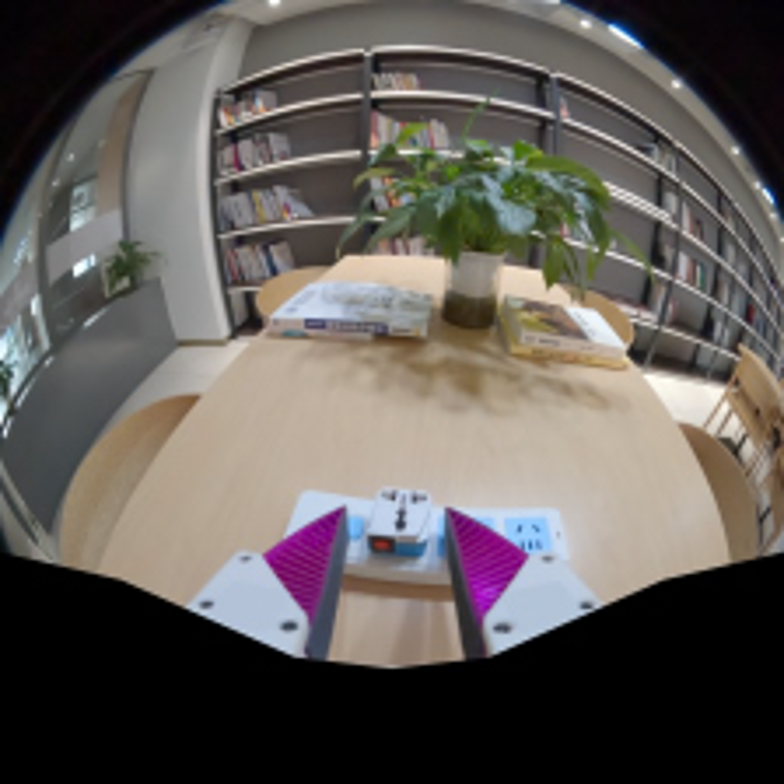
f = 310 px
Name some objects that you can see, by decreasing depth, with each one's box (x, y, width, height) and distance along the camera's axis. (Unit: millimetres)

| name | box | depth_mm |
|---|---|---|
| book | [266, 242, 28, 31] | 1817 |
| wooden chair | [567, 287, 67, 63] | 752 |
| wooden chair | [256, 266, 73, 52] | 748 |
| book | [270, 280, 164, 60] | 488 |
| book | [497, 312, 133, 59] | 444 |
| book | [500, 294, 126, 66] | 432 |
| green potted plant | [336, 98, 315, 231] | 296 |
| white power strip | [284, 490, 283, 94] | 181 |

